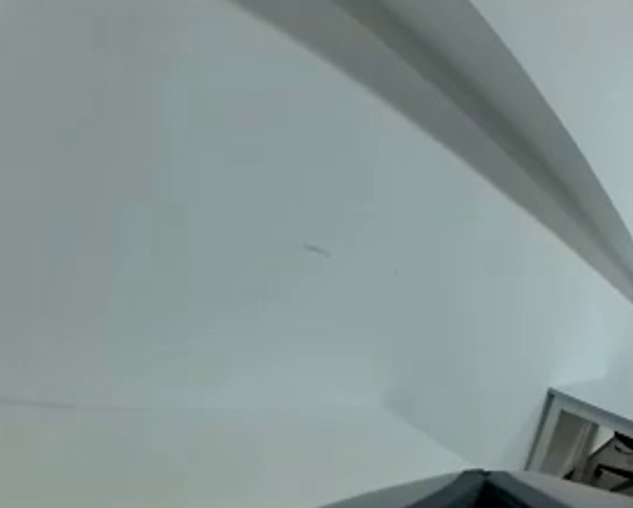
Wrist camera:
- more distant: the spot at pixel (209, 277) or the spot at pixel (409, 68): spot at pixel (409, 68)
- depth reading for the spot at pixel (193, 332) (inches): 21
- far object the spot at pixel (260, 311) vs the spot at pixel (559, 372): spot at pixel (559, 372)
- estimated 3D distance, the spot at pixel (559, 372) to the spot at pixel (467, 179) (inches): 41
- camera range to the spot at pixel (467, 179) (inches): 29
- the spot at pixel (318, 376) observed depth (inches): 25
